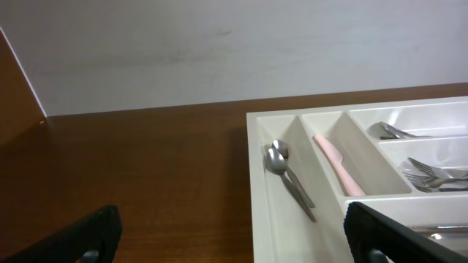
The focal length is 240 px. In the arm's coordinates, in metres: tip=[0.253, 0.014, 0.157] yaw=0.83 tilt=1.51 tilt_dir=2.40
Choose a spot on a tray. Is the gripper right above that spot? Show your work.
Tray: at (295, 240)
Where the gripper would land: below the picture
Error right in the picture ≈ 0.054 m
Error up in the picture ≈ 0.104 m
Picture right, in the arm's axes = (cos(yaw), sin(yaw)) = (cos(0.83), sin(0.83)) = (0.675, 0.738)
Picture up, in the arm's axes = (-sin(yaw), cos(yaw)) = (-0.738, 0.675)
Move = error right · picture right + error up · picture up = 0.054 · (0.675, 0.738) + 0.104 · (-0.738, 0.675) = (-0.040, 0.110) m
Goal = tip + move = (0.253, 0.014) + (-0.040, 0.110) = (0.213, 0.124) m
Length of the move = √((-0.040)² + 0.110²) = 0.117 m
Lined up (within 0.02 m)? 0.117 ≥ 0.02, so no
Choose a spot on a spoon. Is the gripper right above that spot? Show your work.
Spoon: at (278, 145)
Where the gripper would land: below the picture
Error right in the picture ≈ 0.060 m
Error up in the picture ≈ 0.258 m
Picture right, in the arm's axes = (cos(yaw), sin(yaw)) = (cos(0.83), sin(0.83)) = (0.675, 0.738)
Picture up, in the arm's axes = (-sin(yaw), cos(yaw)) = (-0.738, 0.675)
Move = error right · picture right + error up · picture up = 0.060 · (0.675, 0.738) + 0.258 · (-0.738, 0.675) = (-0.150, 0.218) m
Goal = tip + move = (0.253, 0.014) + (-0.150, 0.218) = (0.103, 0.232) m
Length of the move = √((-0.150)² + 0.218²) = 0.265 m
Lined up (within 0.02 m)? 0.265 ≥ 0.02, so no
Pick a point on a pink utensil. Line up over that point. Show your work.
Pink utensil: at (333, 155)
Where the gripper would land: below the picture
Error right in the picture ≈ 0.147 m
Error up in the picture ≈ 0.245 m
Picture right, in the arm's axes = (cos(yaw), sin(yaw)) = (cos(0.83), sin(0.83)) = (0.675, 0.738)
Picture up, in the arm's axes = (-sin(yaw), cos(yaw)) = (-0.738, 0.675)
Move = error right · picture right + error up · picture up = 0.147 · (0.675, 0.738) + 0.245 · (-0.738, 0.675) = (-0.082, 0.274) m
Goal = tip + move = (0.253, 0.014) + (-0.082, 0.274) = (0.171, 0.288) m
Length of the move = √((-0.082)² + 0.274²) = 0.286 m
Lined up before moving (within 0.02 m)? 0.286 ≥ 0.02, so no
